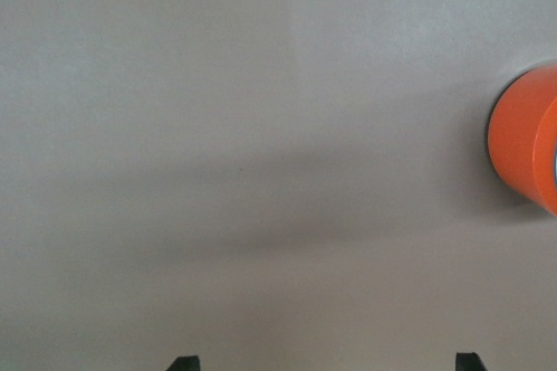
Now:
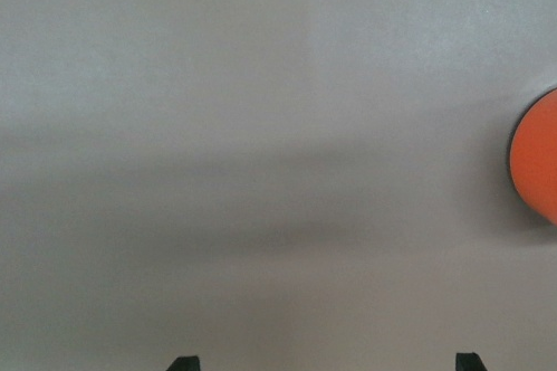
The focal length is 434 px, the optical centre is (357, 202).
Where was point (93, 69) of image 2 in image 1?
[77, 65]
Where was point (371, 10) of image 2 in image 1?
[349, 0]
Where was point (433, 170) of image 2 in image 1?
[415, 154]
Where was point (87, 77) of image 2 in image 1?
[72, 73]
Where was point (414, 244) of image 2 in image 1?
[399, 226]
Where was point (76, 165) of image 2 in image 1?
[64, 161]
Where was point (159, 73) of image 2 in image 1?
[143, 66]
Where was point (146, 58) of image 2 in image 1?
[130, 52]
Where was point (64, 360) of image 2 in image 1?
[58, 355]
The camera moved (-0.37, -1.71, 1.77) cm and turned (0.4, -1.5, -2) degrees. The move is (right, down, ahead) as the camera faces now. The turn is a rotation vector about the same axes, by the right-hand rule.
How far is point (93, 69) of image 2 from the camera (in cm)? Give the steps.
Match in image 1: (77, 65)
Lens distortion: small
With the camera's turn undone = (77, 65) rotated by (-0.4, 1.5, 2) degrees = (98, 61)
Disparity in y = 61 - 69 = -8 px, too small to triangulate
Depth ≈ 57.3 cm
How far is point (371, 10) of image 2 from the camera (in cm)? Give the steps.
Match in image 1: (349, 0)
Lens distortion: small
With the camera's turn undone = (349, 0) rotated by (-0.4, 1.5, 2) degrees = (367, 4)
Disparity in y = 4 - 10 = -6 px, too small to triangulate
Depth ≈ 53.7 cm
